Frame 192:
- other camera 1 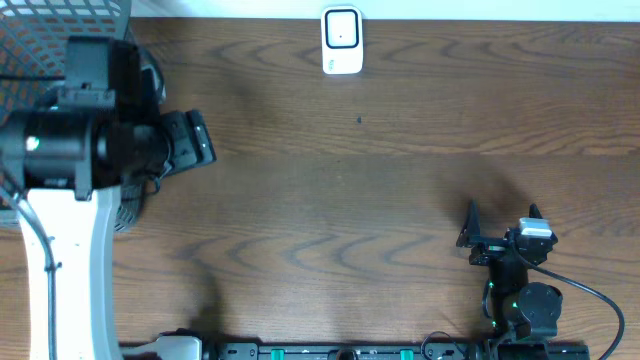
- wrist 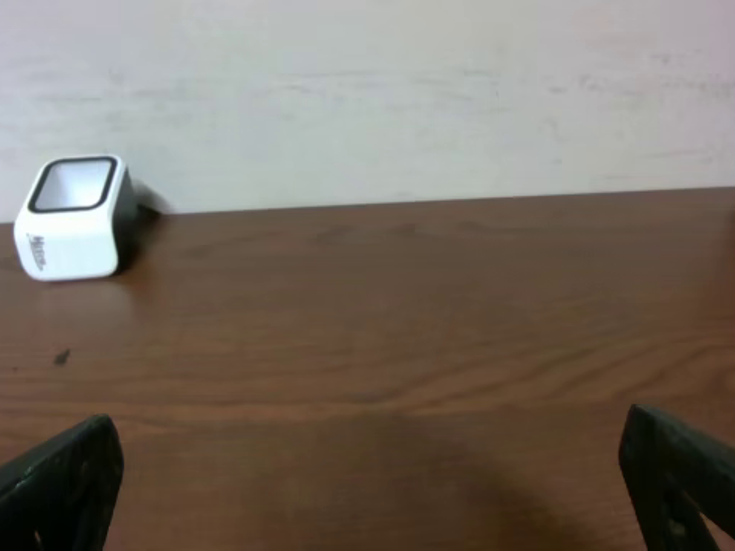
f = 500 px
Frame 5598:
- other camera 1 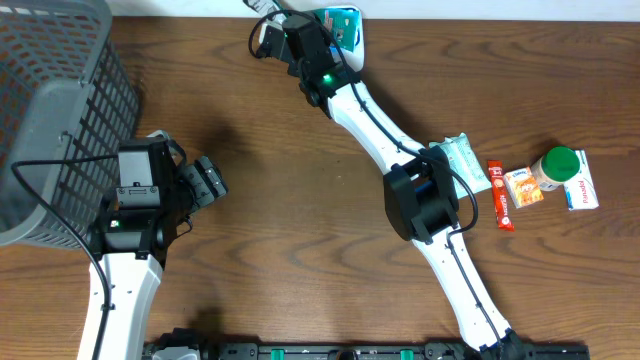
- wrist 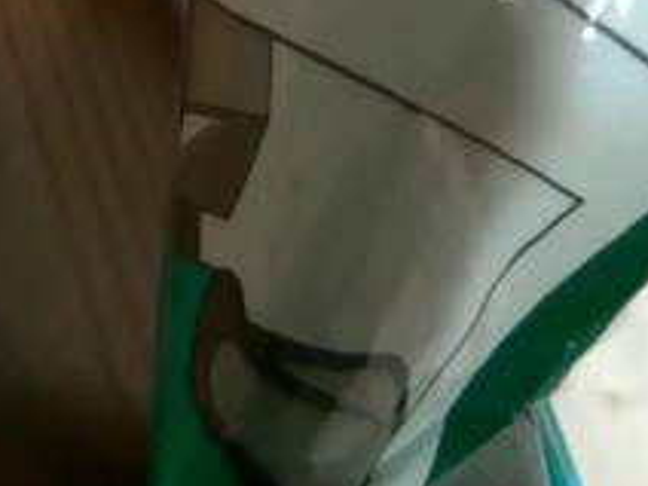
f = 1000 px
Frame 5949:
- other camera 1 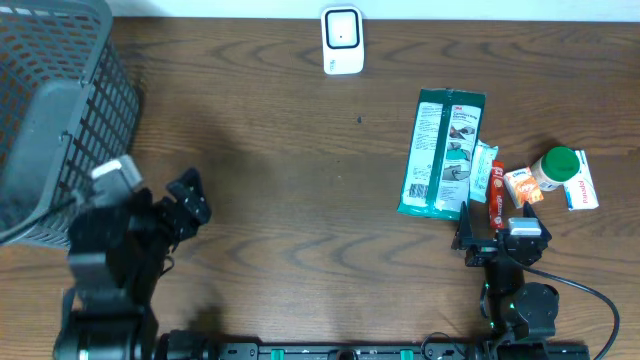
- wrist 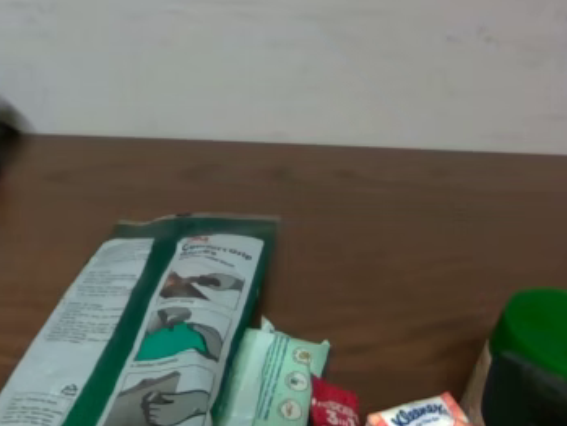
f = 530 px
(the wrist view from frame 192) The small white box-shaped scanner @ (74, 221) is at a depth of 0.45m.
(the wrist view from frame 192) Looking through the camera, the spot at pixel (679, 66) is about 0.57m away.
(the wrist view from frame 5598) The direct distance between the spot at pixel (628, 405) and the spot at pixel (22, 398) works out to 0.13m.
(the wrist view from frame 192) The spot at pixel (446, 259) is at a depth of 0.50m.
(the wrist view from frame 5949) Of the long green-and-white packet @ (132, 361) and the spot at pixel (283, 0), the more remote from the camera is the spot at pixel (283, 0).
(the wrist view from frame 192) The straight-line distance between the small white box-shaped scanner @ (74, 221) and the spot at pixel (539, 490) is 0.44m.
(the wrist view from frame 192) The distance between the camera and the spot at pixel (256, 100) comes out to 0.55m.
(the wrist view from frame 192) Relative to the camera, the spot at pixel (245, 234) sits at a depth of 0.55m.
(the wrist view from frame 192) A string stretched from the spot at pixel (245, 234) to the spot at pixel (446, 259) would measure 0.22m.
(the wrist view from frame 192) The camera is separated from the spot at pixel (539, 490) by 0.27m.
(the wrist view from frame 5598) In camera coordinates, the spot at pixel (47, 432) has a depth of 0.20m.
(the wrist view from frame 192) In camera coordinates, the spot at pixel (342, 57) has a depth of 0.54m.
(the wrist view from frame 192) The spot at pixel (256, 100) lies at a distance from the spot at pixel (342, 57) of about 0.11m.
